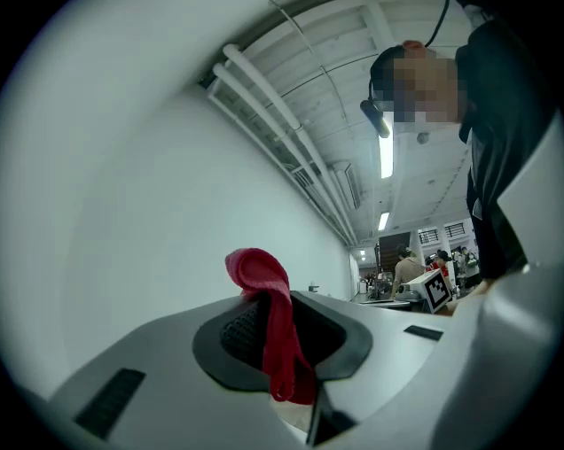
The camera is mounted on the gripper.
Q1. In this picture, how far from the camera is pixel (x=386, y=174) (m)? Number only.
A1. 1.45

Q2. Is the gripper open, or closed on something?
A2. Closed on something

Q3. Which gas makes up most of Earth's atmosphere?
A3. Nitrogen

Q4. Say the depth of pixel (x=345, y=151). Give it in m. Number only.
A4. 1.48

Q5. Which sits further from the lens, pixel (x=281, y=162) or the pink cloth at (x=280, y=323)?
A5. pixel (x=281, y=162)

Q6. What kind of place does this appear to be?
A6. An indoor workshop or lab

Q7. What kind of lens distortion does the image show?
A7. Wide-angle fisheye distortion

